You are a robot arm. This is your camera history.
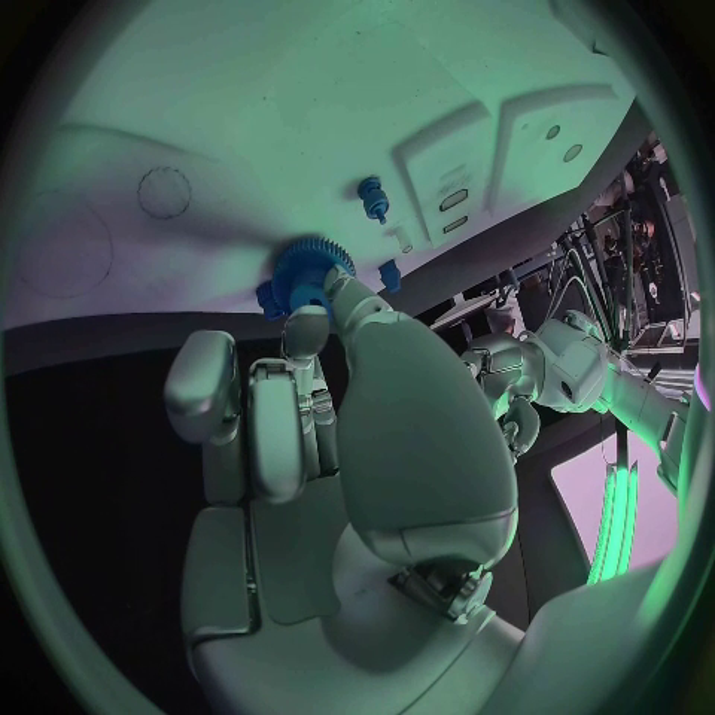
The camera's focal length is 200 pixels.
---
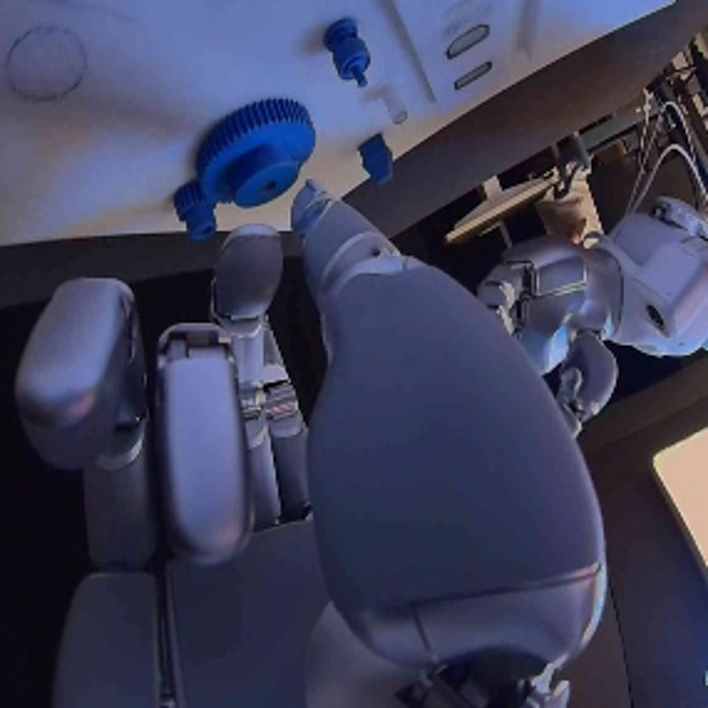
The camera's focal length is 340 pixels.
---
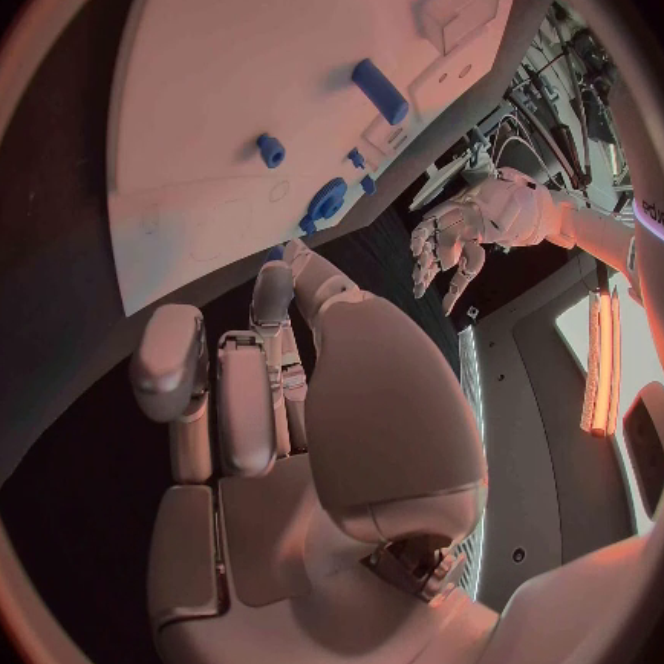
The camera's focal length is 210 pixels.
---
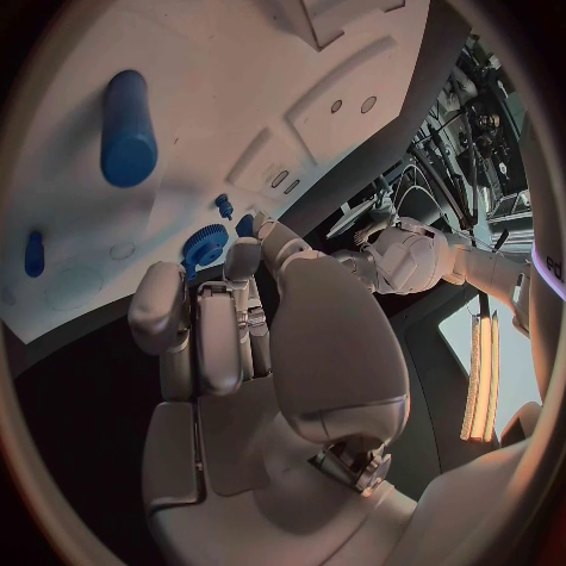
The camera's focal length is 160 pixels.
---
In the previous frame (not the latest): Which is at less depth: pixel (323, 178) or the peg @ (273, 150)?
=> the peg @ (273, 150)
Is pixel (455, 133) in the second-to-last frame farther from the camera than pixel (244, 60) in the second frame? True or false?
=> true
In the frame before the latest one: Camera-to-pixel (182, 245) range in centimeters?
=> 13 centimeters
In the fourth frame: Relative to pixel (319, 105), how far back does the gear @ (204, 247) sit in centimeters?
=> 8 centimeters
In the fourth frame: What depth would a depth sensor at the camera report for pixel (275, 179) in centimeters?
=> 16 centimeters
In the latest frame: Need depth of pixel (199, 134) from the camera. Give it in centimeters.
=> 7 centimeters
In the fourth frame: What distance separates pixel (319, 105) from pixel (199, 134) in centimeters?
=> 9 centimeters
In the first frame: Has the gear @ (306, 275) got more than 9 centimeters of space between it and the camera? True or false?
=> true
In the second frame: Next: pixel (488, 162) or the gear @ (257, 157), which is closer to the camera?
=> the gear @ (257, 157)
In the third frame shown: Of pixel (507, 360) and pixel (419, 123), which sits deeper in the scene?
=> pixel (507, 360)
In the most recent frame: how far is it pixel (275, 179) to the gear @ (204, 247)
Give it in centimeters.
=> 10 centimeters
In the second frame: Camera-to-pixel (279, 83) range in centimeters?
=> 11 centimeters
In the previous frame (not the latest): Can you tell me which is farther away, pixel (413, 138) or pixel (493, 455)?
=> pixel (493, 455)
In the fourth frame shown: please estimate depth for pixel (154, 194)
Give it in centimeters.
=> 8 centimeters
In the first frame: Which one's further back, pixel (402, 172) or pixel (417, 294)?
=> pixel (417, 294)
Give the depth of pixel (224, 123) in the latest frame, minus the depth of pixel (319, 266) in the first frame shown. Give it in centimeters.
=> -4 centimeters
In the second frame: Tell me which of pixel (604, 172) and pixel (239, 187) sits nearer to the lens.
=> pixel (239, 187)
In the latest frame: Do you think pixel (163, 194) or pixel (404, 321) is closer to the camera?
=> pixel (163, 194)
